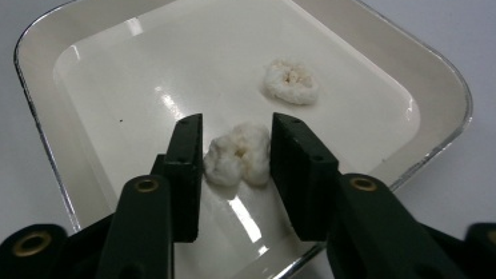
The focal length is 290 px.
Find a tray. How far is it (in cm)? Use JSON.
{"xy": [151, 54], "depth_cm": 14.5}
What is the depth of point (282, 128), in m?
0.086
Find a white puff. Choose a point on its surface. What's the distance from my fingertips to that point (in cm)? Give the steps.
Where the fingertips would meet: pixel (235, 140), depth ≈ 11.2 cm
White puff: pixel (291, 83), depth ≈ 12.4 cm
Ahead = object depth - fingertip depth = 12.4 - 11.2 = 1.2 cm
Right of the fingertips ≈ 2.5 cm
Down from the fingertips ≈ -2.4 cm
Straight-line distance = √(ahead² + right² + down²) = √(1.2² + 2.5² + (-2.4)²) = 3.7 cm
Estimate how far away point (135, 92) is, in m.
0.132
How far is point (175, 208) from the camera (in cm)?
7.2
